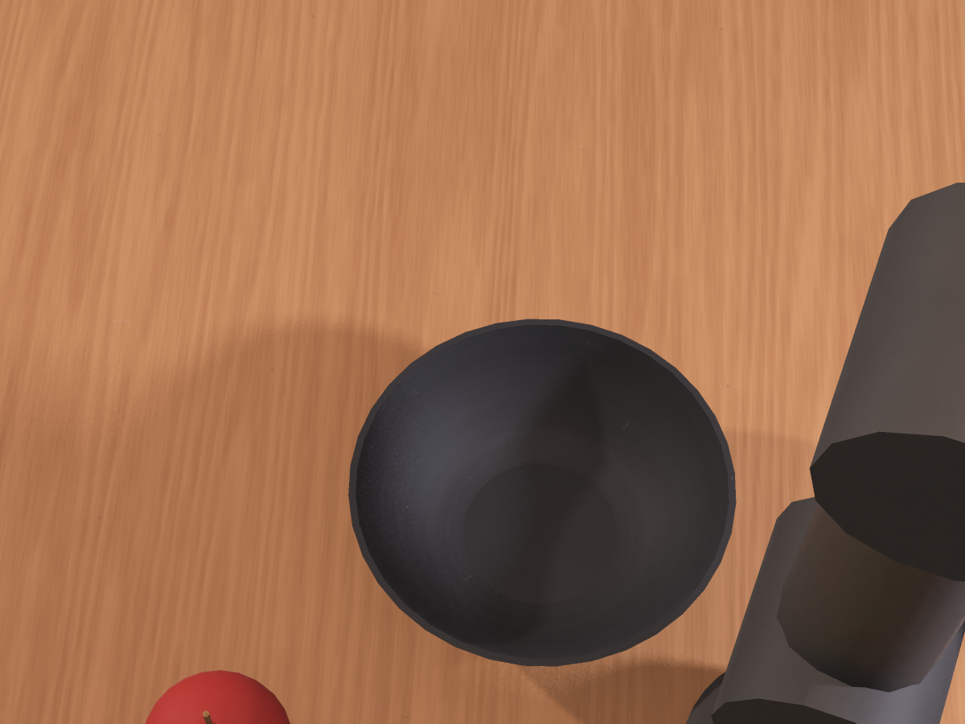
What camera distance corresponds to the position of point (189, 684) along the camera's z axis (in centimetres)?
79.8

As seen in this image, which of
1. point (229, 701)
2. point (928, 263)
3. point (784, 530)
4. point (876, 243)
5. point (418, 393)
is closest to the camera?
point (928, 263)

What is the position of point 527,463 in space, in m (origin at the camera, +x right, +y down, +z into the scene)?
(0.020, 0.045, 0.897)

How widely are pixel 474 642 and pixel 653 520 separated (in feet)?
0.340

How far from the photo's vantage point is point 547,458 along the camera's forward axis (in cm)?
89.8

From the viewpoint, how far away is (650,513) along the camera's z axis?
34.59 inches

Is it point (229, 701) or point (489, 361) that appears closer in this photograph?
point (229, 701)

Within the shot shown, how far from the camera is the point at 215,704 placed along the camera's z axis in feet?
2.583

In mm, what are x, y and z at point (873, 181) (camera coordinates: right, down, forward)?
(190, -88, 978)

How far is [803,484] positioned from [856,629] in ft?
0.928

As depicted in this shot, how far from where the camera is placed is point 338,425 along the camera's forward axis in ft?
2.992

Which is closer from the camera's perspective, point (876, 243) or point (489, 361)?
point (489, 361)

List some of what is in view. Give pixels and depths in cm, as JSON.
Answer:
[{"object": "bowl", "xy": [542, 492], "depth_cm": 89.0}]

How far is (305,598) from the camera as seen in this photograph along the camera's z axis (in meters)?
0.869

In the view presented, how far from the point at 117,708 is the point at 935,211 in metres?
0.457

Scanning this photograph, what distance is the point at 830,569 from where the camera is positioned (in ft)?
1.979

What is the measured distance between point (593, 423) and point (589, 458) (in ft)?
0.052

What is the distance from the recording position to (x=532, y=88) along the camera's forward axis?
1.007 metres
